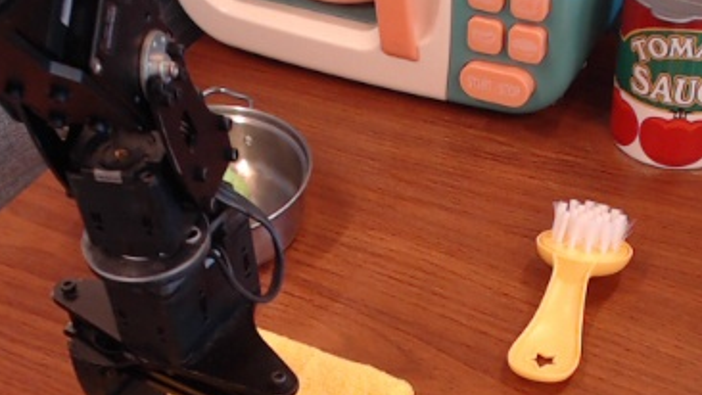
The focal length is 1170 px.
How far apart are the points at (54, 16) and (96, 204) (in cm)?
7.7
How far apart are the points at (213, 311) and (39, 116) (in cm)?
9.0
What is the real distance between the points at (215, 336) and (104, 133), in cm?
8.2
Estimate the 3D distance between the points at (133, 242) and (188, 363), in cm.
5.0
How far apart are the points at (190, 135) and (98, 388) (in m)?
0.121
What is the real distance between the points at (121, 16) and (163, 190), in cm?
5.9
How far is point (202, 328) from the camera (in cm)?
39.6
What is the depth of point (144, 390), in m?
0.447
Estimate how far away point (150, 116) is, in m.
0.332
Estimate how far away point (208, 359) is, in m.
0.395
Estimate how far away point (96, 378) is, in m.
0.424
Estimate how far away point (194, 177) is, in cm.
35.2
